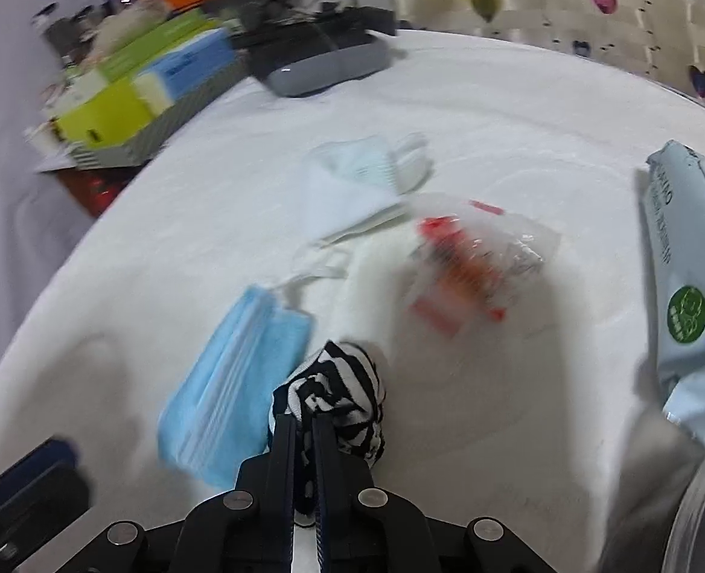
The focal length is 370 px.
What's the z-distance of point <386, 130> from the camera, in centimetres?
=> 26.2 centimetres
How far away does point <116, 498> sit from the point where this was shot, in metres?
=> 0.133 metres
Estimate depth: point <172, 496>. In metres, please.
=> 0.132 metres
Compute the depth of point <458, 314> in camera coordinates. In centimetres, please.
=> 14.1 centimetres
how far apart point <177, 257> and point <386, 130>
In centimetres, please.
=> 17.6 centimetres
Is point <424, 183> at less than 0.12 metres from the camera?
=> No
